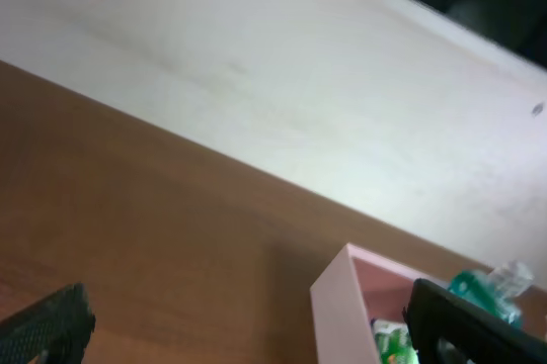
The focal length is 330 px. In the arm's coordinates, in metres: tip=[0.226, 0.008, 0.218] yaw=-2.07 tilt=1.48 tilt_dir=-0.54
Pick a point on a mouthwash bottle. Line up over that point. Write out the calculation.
Mouthwash bottle: at (490, 289)
Spot straight below the gripper: below the picture
Offset right in the picture ≈ 0.352 m
Offset up in the picture ≈ 0.199 m
Picture right, in the arm's axes = (cos(yaw), sin(yaw)) = (cos(-2.07), sin(-2.07)) = (-0.479, -0.878)
Picture up, in the arm's axes = (-sin(yaw), cos(yaw)) = (0.878, -0.479)
Move = offset right × picture right + offset up × picture up = 0.352 × (-0.479, -0.878) + 0.199 × (0.878, -0.479) = (0.006, -0.404) m
Goal = tip + move = (0.226, 0.008) + (0.006, -0.404) = (0.232, -0.396) m
Distance to move = √(0.006² + (-0.404)²) = 0.404 m
Lined up already (within 0.02 m)? 0.404 ≥ 0.02, so no
